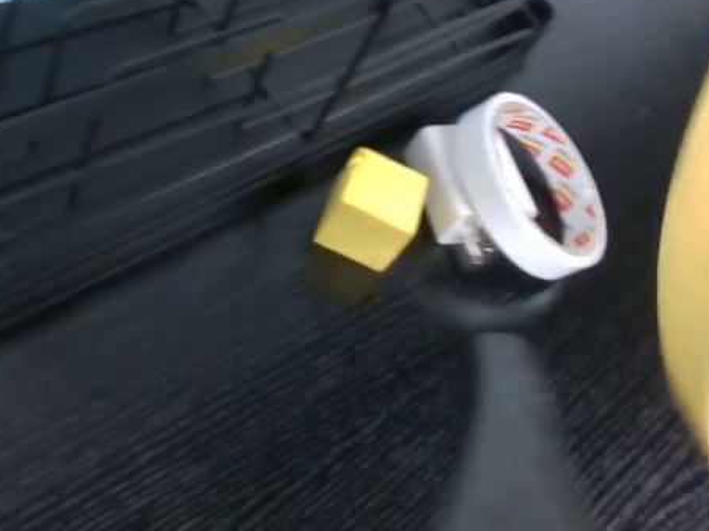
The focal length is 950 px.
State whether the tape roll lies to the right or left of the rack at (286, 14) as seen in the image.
right
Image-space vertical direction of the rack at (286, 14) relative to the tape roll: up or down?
up
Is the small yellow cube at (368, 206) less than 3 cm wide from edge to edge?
no
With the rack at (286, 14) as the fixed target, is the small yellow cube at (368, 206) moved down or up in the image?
up
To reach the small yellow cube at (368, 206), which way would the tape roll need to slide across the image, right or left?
left
